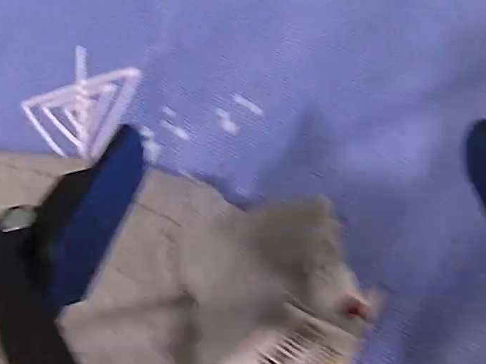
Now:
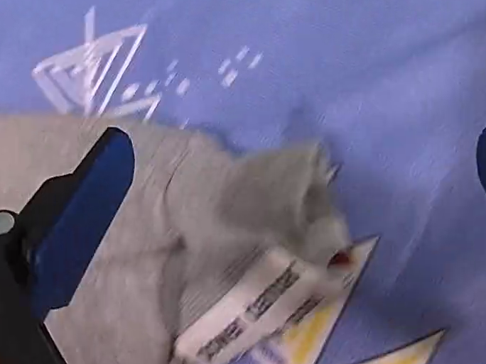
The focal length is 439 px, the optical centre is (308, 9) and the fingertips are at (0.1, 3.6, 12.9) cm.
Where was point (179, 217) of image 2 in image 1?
[188, 270]
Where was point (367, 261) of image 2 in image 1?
[379, 315]
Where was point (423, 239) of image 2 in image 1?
[432, 290]
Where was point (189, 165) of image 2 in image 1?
[195, 216]
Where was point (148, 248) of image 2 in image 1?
[158, 301]
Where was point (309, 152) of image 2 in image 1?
[316, 206]
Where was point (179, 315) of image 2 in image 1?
out of view
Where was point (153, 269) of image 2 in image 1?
[164, 322]
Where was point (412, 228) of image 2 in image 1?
[420, 280]
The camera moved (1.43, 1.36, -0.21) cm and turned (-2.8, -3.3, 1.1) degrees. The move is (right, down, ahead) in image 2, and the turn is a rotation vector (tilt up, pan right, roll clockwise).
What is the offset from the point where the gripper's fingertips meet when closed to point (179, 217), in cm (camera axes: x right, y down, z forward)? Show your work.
Match in image 1: (188, 270)
Lens distortion: too large to triangulate
Depth ≈ 17.0 cm
Right of the camera ≈ -5.6 cm
Down from the camera ≈ 9.1 cm
Offset = (right, down, depth) - fingertips = (-5.6, 9.1, 17.0) - (0.1, 3.6, 12.9) = (-5.7, 5.5, 4.1) cm
Between the fingers? no
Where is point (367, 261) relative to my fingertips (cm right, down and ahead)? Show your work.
Match in image 1: (379, 315)
Lens distortion: too large to triangulate
Depth ≈ 15.5 cm
Right of the camera ≈ 2.4 cm
Down from the camera ≈ 10.2 cm
Offset = (right, down, depth) - fingertips = (2.4, 10.2, 15.5) - (0.1, 3.6, 12.9) = (2.3, 6.6, 2.6) cm
Between the fingers? no
